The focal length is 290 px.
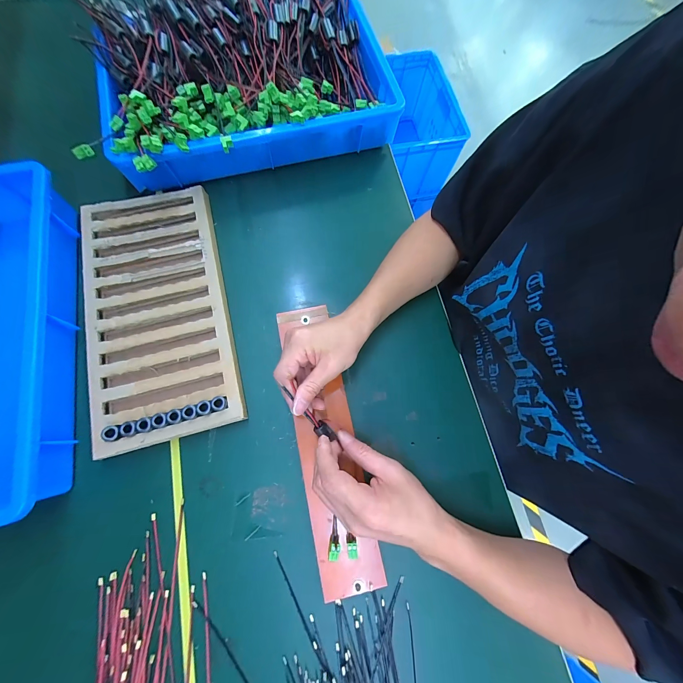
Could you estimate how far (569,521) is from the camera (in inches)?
12.14

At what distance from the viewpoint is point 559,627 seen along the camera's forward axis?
26.9cm

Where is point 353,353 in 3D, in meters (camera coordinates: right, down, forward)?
(0.014, 0.014, 0.334)

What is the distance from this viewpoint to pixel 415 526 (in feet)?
0.899

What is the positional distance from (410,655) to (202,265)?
648mm

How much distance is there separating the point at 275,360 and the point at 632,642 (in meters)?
0.441

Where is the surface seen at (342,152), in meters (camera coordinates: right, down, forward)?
(0.001, -0.314, 0.486)

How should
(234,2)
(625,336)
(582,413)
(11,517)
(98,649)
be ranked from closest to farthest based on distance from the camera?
1. (625,336)
2. (582,413)
3. (11,517)
4. (98,649)
5. (234,2)

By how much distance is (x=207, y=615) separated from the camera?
0.322m

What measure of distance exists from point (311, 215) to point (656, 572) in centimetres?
54.1

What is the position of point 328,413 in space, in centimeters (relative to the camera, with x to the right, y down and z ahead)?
(-1.7, 9.3, 38.0)

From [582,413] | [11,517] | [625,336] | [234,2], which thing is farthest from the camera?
[234,2]

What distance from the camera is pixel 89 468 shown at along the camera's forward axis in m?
0.355

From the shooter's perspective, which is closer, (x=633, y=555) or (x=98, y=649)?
(x=633, y=555)

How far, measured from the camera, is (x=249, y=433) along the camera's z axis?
1.237 feet

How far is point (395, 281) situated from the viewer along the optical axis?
37.5cm

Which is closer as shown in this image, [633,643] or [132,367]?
[633,643]

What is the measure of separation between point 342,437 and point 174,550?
0.782 feet

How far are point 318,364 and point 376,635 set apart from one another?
1.002ft

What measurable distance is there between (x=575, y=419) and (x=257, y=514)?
0.347 meters

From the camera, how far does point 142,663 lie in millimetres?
305

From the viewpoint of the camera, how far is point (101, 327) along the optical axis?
378 millimetres

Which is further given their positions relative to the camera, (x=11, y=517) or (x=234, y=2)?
(x=234, y=2)
